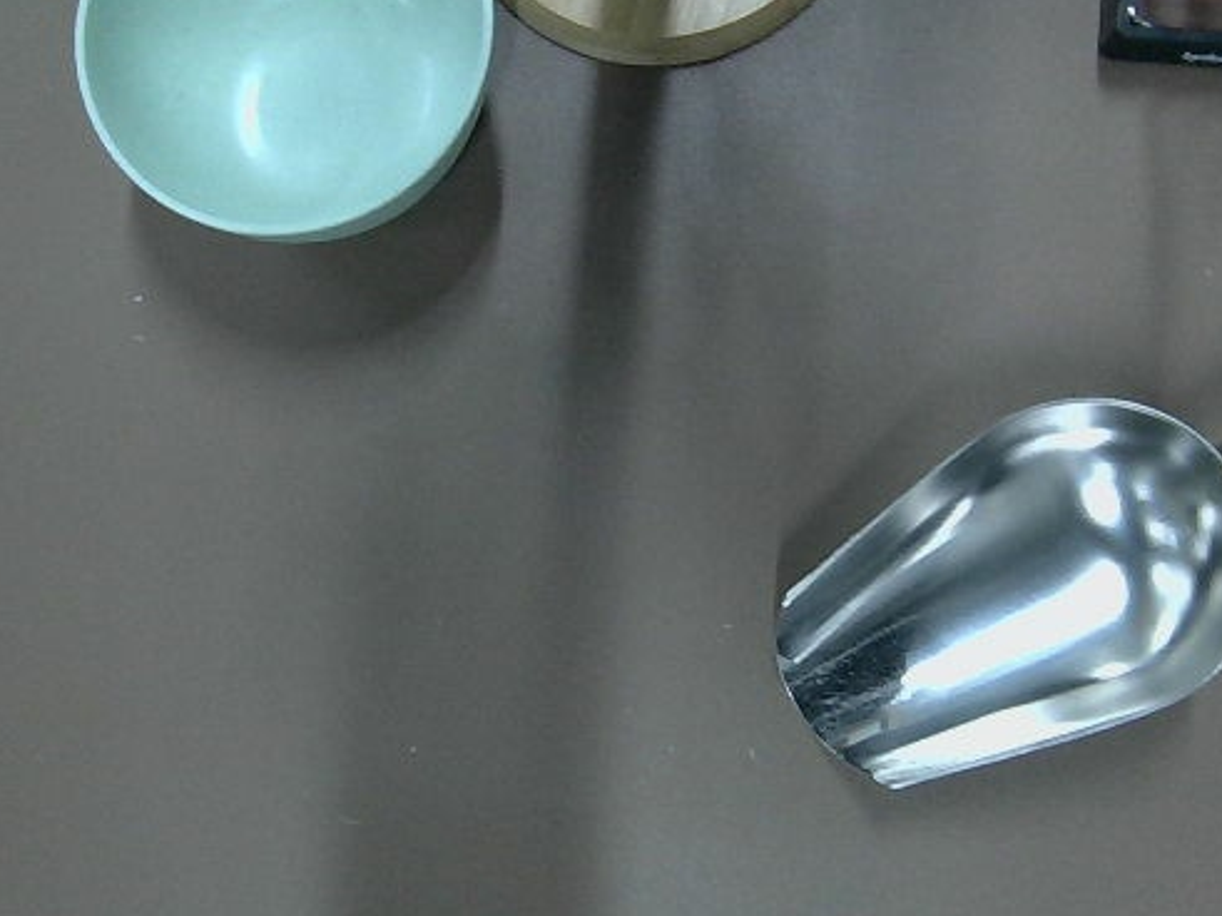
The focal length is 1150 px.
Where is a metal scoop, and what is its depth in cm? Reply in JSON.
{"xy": [1063, 578], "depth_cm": 36.5}
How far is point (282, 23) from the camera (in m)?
0.414
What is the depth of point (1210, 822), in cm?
37.5
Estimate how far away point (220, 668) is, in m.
0.402
